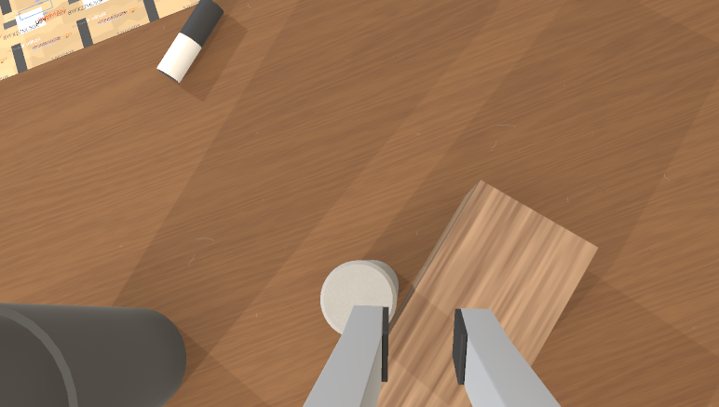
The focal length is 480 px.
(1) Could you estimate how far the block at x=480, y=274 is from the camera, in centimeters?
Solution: ~20.4 centimeters
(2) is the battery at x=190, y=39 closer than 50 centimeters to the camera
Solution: Yes
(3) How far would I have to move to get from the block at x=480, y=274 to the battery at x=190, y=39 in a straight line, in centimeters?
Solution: ~20.5 centimeters
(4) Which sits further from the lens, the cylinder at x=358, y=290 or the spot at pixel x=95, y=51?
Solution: The spot at pixel x=95, y=51
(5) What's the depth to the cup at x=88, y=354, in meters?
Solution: ~0.177 meters
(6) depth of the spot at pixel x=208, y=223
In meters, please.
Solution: ~0.274 meters
